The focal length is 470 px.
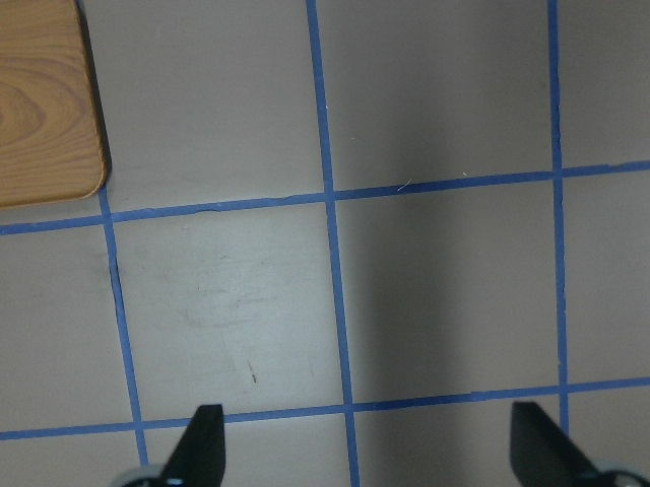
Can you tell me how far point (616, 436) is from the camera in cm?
52.9

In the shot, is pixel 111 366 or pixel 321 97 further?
pixel 111 366

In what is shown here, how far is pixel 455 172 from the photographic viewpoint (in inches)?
19.43

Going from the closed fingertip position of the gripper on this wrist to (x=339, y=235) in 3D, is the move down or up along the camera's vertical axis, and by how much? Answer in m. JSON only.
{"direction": "up", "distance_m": 0.066}

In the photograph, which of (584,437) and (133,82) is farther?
(584,437)

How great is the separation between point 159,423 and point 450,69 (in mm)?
500

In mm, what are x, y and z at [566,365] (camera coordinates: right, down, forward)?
(262, 137, 519)

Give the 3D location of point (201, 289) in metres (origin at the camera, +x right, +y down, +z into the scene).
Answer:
(-0.140, 0.052, 0.513)

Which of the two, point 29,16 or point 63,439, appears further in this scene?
point 63,439

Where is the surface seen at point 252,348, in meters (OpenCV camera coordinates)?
(-0.086, 0.118, 0.521)

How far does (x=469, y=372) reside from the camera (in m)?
0.52

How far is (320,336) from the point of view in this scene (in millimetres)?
518

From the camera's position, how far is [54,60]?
48.1 cm

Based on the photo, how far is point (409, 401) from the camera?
527 millimetres

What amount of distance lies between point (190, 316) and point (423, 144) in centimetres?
31.2

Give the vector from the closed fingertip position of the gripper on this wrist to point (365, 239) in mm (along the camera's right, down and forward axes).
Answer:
(26, -61, 343)

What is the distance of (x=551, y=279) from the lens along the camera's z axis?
507 millimetres

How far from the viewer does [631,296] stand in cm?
50.9

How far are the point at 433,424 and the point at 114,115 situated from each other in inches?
19.01

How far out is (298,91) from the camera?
485 mm

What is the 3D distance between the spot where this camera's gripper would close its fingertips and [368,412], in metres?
0.39

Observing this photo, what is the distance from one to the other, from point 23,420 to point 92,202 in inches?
10.56

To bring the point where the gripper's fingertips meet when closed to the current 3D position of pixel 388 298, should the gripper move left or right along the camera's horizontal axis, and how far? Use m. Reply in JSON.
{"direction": "right", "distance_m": 0.052}

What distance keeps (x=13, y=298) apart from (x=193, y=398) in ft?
0.74

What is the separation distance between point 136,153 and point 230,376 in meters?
0.26
